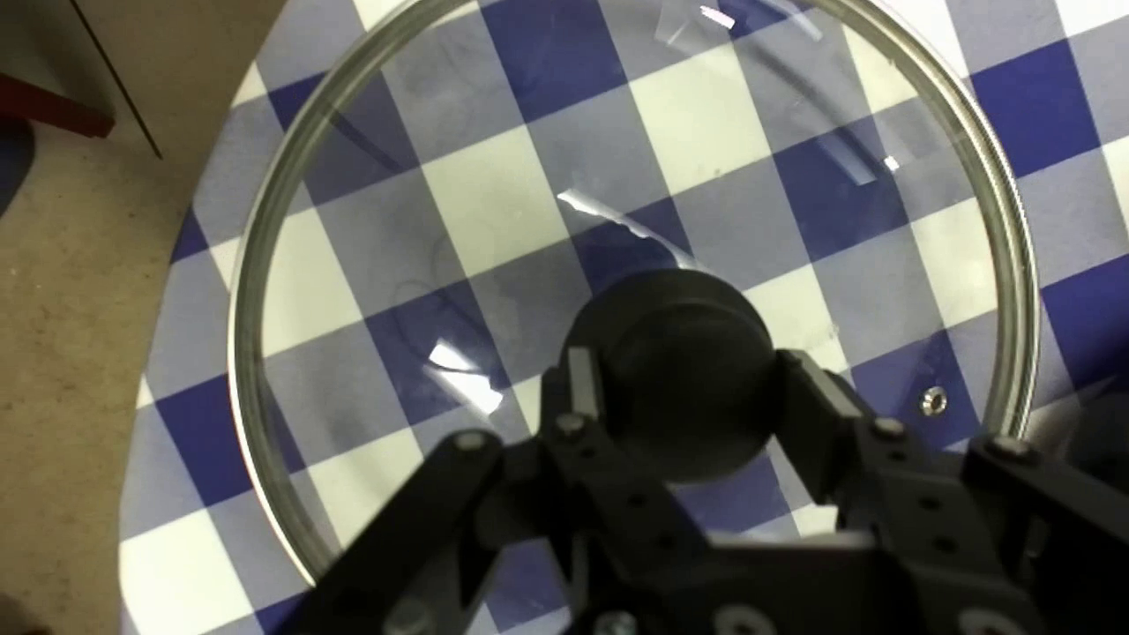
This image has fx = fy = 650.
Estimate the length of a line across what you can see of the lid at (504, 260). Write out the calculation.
Real size ≈ 23.7 cm
Edges: (232, 317), (1003, 158)
Apparent size = √((1003 − 232)² + (317 − 158)²) = 787 px
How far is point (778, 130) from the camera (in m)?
0.241
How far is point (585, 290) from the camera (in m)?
0.243
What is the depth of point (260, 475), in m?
0.198
